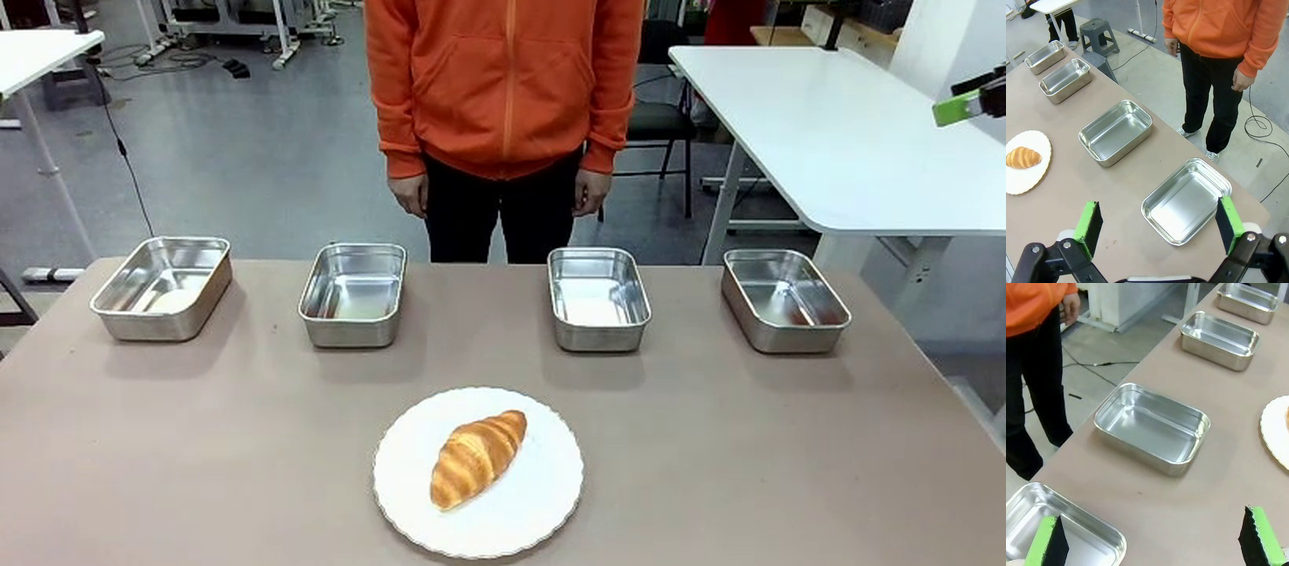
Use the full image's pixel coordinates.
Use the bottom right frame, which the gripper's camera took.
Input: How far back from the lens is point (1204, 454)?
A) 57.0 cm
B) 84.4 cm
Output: A) 57.0 cm
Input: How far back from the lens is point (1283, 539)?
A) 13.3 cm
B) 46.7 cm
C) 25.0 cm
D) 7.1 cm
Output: B) 46.7 cm
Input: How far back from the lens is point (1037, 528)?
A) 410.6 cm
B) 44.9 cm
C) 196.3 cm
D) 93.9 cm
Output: B) 44.9 cm
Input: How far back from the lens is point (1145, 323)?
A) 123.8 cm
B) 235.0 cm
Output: B) 235.0 cm
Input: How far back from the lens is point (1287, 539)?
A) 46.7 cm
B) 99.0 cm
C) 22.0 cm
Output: A) 46.7 cm
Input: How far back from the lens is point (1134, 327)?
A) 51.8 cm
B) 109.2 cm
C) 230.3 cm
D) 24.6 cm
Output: C) 230.3 cm
